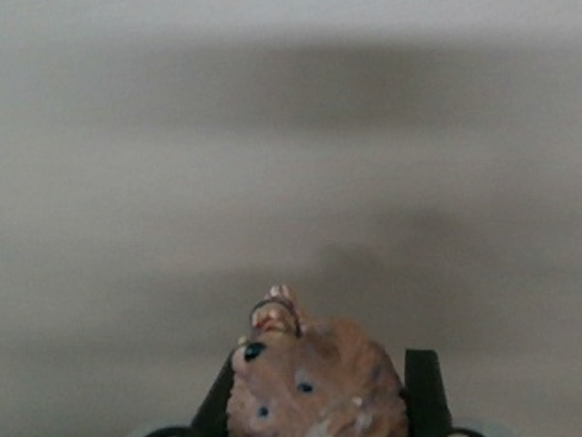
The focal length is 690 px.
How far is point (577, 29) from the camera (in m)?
0.22
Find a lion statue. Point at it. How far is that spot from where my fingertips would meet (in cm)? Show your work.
Where the fingertips would meet: at (331, 390), depth: about 16.4 cm
Lion statue: at (318, 416), depth: about 12.5 cm
Ahead = object depth - fingertip depth = 12.5 - 16.4 = -3.9 cm
Right of the fingertips: about 0.0 cm
Down from the fingertips: about -1.0 cm
Straight-line distance = sqrt(ahead^2 + right^2 + down^2) = sqrt((-3.9)^2 + 0.0^2 + (-1.0)^2) = 4.0 cm
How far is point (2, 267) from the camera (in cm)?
23.2
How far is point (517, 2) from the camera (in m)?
0.22
